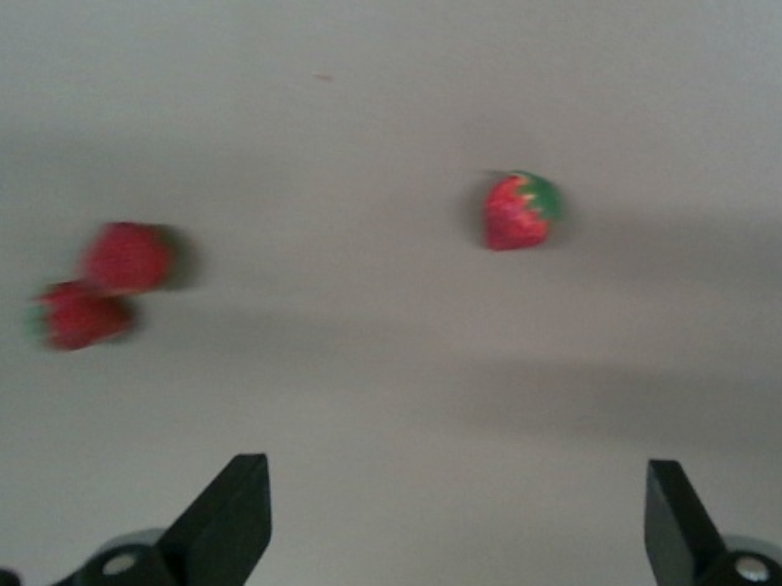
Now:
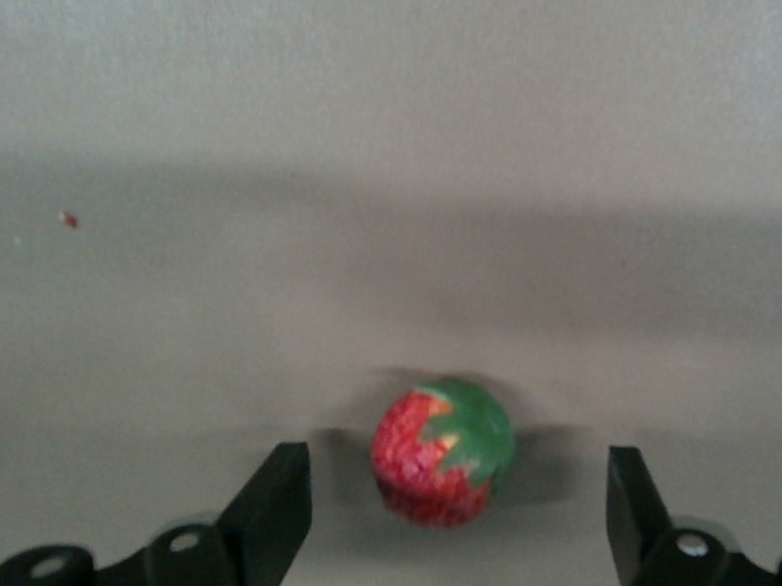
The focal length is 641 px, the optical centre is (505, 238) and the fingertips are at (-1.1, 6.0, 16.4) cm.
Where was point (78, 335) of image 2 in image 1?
[323, 141]
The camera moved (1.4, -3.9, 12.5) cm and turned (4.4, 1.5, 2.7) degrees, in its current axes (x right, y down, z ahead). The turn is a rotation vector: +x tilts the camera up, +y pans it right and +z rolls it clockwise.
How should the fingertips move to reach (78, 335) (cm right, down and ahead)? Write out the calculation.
In image 1: (323, 141)
Lens distortion: small
Corrected for the turn = (323, 141) rotated by (-4.4, -1.5, -2.7) degrees = (303, 199)
Shift in x = 303 - 78 = 225 px
Pixels from centre = 303 - 505 = -202 px
Depth = (focal length × move right - pixels from centre × move ahead) / shift = (641 × 1.4 - (-202) × 12.5) / 225 = (897.4 - (-2525)) / 225 = 3422.4 / 225 = 15.2 cm
Right of the camera ≈ -10.3 cm
Down from the camera ≈ 2.3 cm
From the fingertips = (right, down, depth) - fingertips = (-10.3, 2.3, 15.2) - (-1.1, 6.0, 16.4) = (-9.2, -3.7, -1.2) cm
Between the fingers? no
